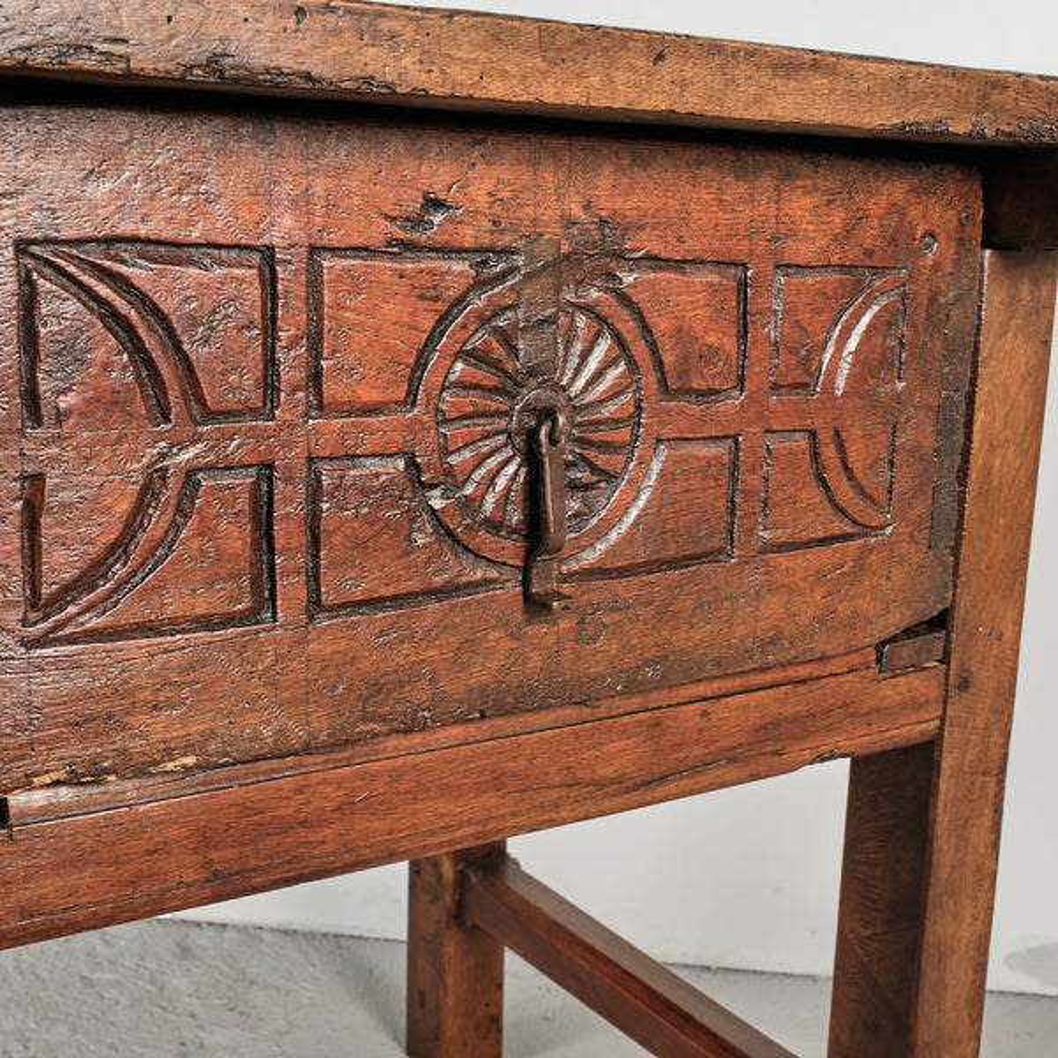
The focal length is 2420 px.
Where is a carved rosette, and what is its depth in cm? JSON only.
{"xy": [517, 397], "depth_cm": 107.9}
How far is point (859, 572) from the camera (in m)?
1.222
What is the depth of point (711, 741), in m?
1.185
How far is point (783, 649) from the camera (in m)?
1.199
